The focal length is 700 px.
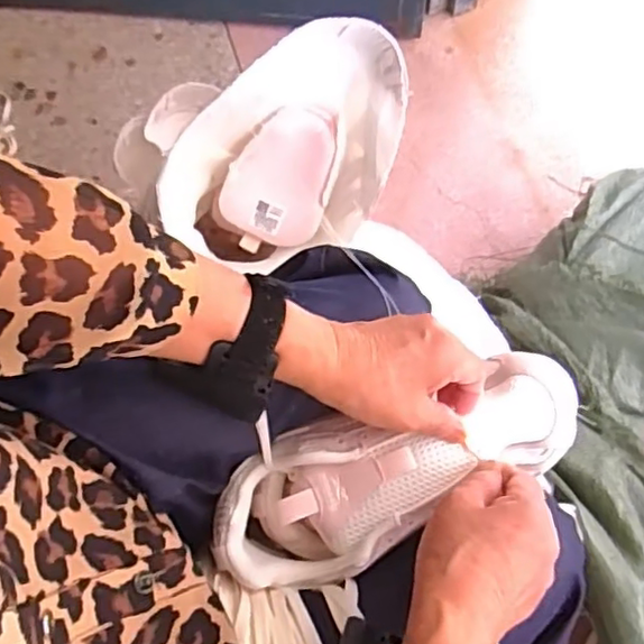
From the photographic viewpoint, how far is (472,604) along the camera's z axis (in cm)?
33.5

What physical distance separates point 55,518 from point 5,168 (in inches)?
6.44

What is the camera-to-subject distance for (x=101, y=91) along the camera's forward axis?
1080 millimetres

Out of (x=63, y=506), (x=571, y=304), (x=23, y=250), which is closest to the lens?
(x=23, y=250)

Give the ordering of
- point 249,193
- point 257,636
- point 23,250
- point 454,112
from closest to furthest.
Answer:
1. point 23,250
2. point 257,636
3. point 249,193
4. point 454,112

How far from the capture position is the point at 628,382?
27.97 inches

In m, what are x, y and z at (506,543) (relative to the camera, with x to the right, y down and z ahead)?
(0.094, 0.113, 0.355)

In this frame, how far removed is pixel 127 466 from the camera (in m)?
0.42

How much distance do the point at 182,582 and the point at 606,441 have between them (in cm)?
47.4

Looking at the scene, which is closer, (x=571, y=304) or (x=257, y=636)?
(x=257, y=636)

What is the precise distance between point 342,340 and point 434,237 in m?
0.59

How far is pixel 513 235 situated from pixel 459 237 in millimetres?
73

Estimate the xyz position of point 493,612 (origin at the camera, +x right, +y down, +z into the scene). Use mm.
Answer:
(84, 143, 341)

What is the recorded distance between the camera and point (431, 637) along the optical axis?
32.3 cm

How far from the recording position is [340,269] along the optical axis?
0.50 metres

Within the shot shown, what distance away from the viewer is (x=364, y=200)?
1.864 feet

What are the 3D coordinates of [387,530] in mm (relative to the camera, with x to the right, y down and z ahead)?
(40, 127, 422)

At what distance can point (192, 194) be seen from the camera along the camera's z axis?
0.59m

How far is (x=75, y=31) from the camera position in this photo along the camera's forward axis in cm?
107.3

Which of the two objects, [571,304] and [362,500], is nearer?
[362,500]

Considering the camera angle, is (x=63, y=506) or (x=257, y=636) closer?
(x=63, y=506)

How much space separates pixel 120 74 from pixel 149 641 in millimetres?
926

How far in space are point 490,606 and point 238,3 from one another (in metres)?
0.94
